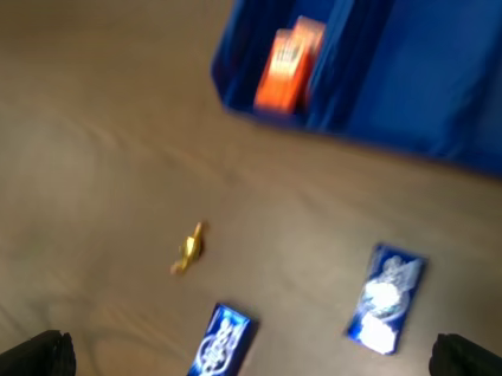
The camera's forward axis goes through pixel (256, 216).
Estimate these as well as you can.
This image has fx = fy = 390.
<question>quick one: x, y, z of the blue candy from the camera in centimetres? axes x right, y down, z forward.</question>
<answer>9.4, 6.1, 28.4</answer>
